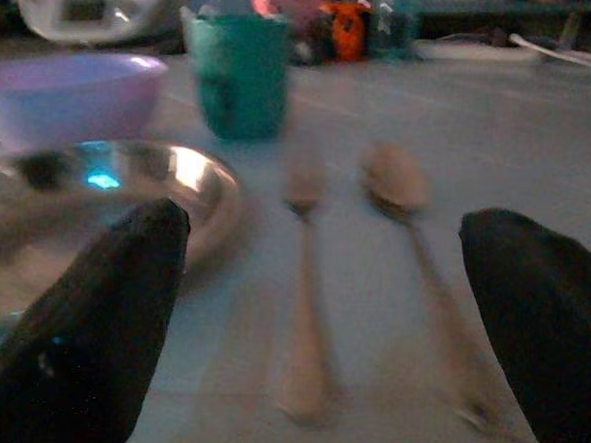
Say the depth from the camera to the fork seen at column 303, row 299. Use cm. 18.1 centimeters
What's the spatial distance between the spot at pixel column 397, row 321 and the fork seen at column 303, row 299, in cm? 4.0 centimeters
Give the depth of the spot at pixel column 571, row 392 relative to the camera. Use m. 0.065 meters
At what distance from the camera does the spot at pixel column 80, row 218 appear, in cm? 22.9 centimeters
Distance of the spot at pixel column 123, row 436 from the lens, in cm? 6.9 centimeters
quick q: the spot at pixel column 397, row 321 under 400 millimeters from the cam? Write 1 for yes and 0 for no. 1
